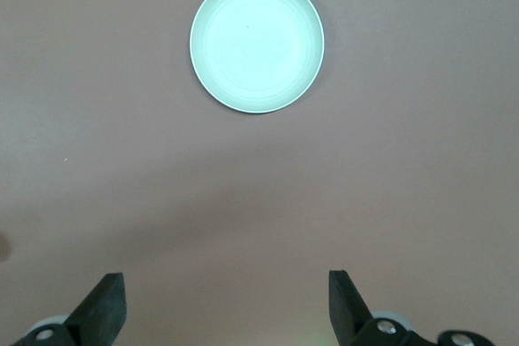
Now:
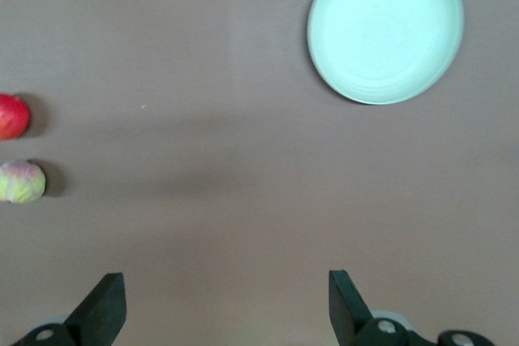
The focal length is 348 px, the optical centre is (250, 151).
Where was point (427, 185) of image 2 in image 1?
[340, 174]
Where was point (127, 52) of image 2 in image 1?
[40, 114]
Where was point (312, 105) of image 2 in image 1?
[216, 124]
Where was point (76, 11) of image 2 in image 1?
out of view
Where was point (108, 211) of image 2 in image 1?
[55, 264]
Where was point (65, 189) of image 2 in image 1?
[10, 252]
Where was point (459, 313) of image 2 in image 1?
[407, 287]
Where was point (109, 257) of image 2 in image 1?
[66, 308]
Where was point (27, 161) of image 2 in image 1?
out of view
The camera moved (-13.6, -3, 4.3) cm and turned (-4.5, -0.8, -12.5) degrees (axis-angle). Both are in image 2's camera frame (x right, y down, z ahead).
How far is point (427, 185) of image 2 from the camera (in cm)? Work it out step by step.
Same point in image 1: (340, 174)
Lens distortion: small
Corrected for the turn = (340, 174) rotated by (4.5, 0.8, 12.5) degrees = (341, 166)
Parallax in x = 341 - 427 = -86 px
Pixels from centre = 341 - 250 = 91 px
Depth = (focal length * move right - pixels from centre * move ahead) / parallax = (348 * (-13.6) - 91 * 4.3) / (-86) = (-4732.8 - 391.3) / (-86) = -5124.1 / (-86) = 59.6 cm
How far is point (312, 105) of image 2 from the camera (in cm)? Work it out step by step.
Same point in image 1: (216, 124)
Lens distortion: small
Corrected for the turn = (216, 124) rotated by (4.5, 0.8, 12.5) degrees = (230, 90)
Parallax in x = 230 - 312 = -82 px
Pixels from centre = 230 - 250 = -20 px
Depth = (focal length * move right - pixels from centre * move ahead) / parallax = (348 * (-13.6) - (-20) * 4.3) / (-82) = (-4732.8 - (-86)) / (-82) = -4646.8 / (-82) = 56.7 cm
